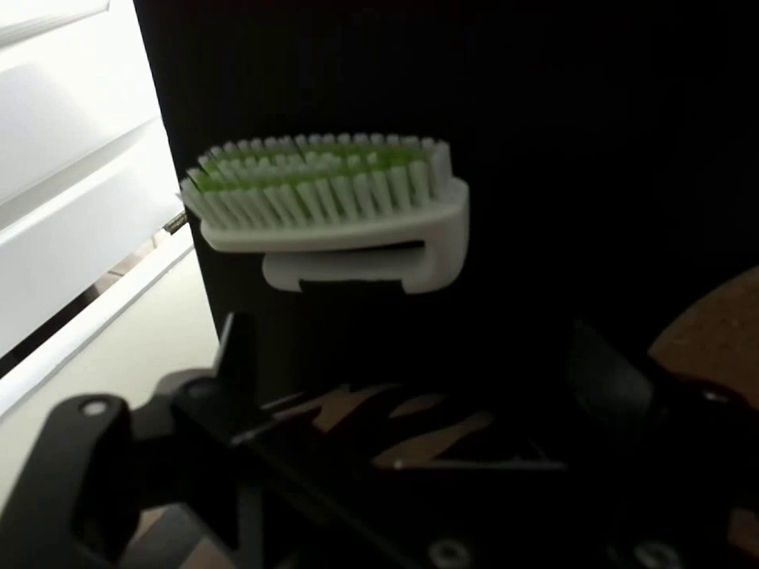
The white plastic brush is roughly 6 cm across.
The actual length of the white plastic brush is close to 10 cm.
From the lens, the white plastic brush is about 20 cm away.
